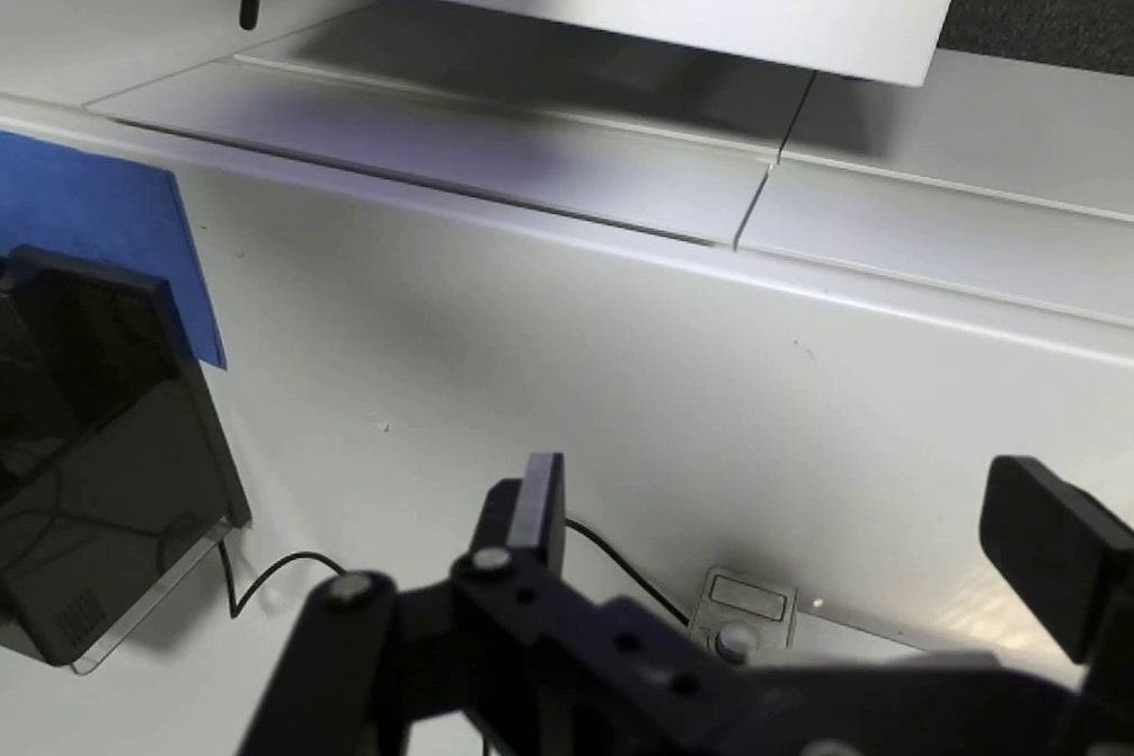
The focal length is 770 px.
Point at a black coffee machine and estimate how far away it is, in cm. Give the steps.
Location: (71, 465)
Edge pixels: (79, 260), (79, 658)
Apparent span = 658 - 260 = 398 px
Actual span ≈ 35.8 cm
Depth = focal length * actual span / apparent span = 770 * 35.8 / 398 = 69.3 cm
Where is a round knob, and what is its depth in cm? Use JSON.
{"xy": [737, 640], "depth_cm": 58.9}
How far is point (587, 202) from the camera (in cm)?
58.7
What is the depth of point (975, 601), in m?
0.613
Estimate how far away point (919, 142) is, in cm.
73.3
